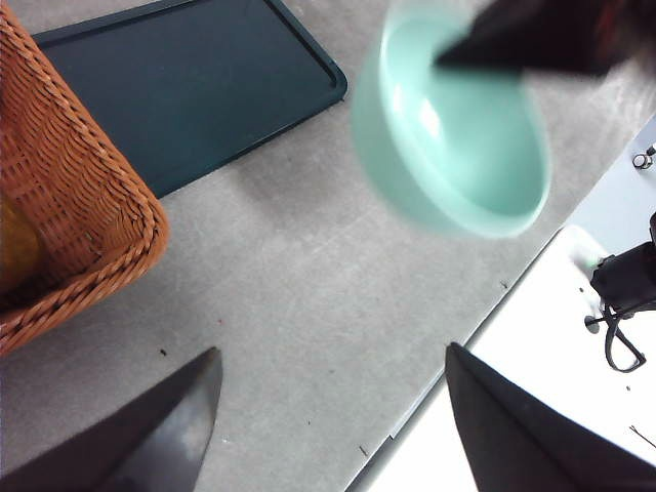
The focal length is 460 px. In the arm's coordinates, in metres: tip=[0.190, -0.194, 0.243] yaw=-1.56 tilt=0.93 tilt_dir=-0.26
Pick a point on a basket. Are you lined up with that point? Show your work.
Basket: at (72, 195)
Going straight down, the gripper lands at: (223, 452)
Offset right in the picture ~ -0.121 m
Offset up in the picture ~ 0.149 m
Picture right, in the arm's axes = (cos(yaw), sin(yaw)) = (cos(-1.56), sin(-1.56)) = (0.011, -1.000)
Picture up, in the arm's axes = (-sin(yaw), cos(yaw)) = (1.000, 0.011)
Move = offset right * picture right + offset up * picture up = -0.121 * (0.011, -1.000) + 0.149 * (1.000, 0.011) = (0.148, 0.123) m
Goal = tip + move = (0.190, -0.194) + (0.148, 0.123) = (0.338, -0.071) m
Distance to move = sqrt(0.148**2 + 0.123**2) = 0.192 m
Lined up (within 0.02 m)? 0.192 >= 0.02, so no
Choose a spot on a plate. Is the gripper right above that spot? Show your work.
Plate: at (185, 83)
Going straight down, the gripper lands at: (223, 452)
Offset right in the picture ~ -0.070 m
Offset up in the picture ~ 0.289 m
Picture right, in the arm's axes = (cos(yaw), sin(yaw)) = (cos(-1.56), sin(-1.56)) = (0.011, -1.000)
Picture up, in the arm's axes = (-sin(yaw), cos(yaw)) = (1.000, 0.011)
Move = offset right * picture right + offset up * picture up = -0.070 * (0.011, -1.000) + 0.289 * (1.000, 0.011) = (0.288, 0.073) m
Goal = tip + move = (0.190, -0.194) + (0.288, 0.073) = (0.478, -0.121) m
Distance to move = sqrt(0.288**2 + 0.073**2) = 0.297 m
Lined up (within 0.02 m)? 0.297 >= 0.02, so no
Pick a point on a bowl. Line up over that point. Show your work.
Bowl: at (460, 133)
Going straight down, the gripper lands at: (223, 452)
Offset right in the picture ~ 0.119 m
Offset up in the picture ~ 0.190 m
Picture right, in the arm's axes = (cos(yaw), sin(yaw)) = (cos(-1.56), sin(-1.56)) = (0.011, -1.000)
Picture up, in the arm's axes = (-sin(yaw), cos(yaw)) = (1.000, 0.011)
Move = offset right * picture right + offset up * picture up = 0.119 * (0.011, -1.000) + 0.190 * (1.000, 0.011) = (0.191, -0.117) m
Goal = tip + move = (0.190, -0.194) + (0.191, -0.117) = (0.381, -0.311) m
Distance to move = sqrt(0.191**2 + (-0.117)**2) = 0.224 m
Lined up already (within 0.02 m)? 0.224 >= 0.02, so no
